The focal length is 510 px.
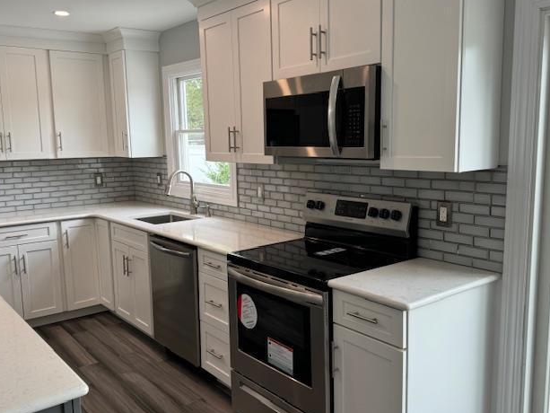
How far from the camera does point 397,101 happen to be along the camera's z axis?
85.2 inches

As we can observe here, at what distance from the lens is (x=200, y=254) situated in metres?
3.04

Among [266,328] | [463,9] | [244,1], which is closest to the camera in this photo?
[463,9]

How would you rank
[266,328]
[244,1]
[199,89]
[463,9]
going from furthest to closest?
1. [199,89]
2. [244,1]
3. [266,328]
4. [463,9]

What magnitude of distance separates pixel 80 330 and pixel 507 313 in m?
3.35

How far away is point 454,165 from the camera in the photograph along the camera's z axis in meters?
2.00

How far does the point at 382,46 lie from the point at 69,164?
12.0 feet

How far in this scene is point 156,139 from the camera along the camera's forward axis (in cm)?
466

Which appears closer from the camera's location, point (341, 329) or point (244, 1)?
point (341, 329)

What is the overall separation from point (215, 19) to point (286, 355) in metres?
2.11

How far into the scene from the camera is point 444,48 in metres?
1.97

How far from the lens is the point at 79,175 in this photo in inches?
195

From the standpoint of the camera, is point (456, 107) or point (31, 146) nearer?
point (456, 107)

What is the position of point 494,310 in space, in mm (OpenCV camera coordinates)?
(965, 455, 2233)

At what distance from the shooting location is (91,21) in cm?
404

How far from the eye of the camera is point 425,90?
206 cm

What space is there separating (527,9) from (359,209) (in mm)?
1185

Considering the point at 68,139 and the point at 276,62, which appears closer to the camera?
the point at 276,62

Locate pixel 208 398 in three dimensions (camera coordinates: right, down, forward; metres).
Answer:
(-0.40, 1.14, 3.05)

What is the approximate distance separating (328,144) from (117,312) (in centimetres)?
268

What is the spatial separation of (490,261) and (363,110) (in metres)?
0.86

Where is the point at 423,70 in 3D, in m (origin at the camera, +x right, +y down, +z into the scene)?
(0.60, -0.55, 2.05)

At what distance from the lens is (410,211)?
2442 millimetres
